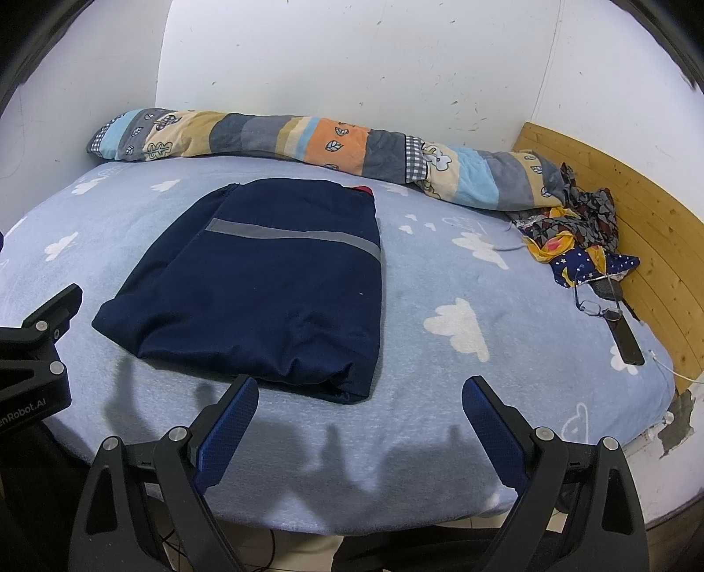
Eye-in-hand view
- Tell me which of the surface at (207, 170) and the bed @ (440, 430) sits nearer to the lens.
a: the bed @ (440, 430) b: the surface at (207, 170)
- a
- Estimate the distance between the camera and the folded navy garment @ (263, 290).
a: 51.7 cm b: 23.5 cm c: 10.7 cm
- b
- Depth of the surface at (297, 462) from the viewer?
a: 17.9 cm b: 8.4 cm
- a
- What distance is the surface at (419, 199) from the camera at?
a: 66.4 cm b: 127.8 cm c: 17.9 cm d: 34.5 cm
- a
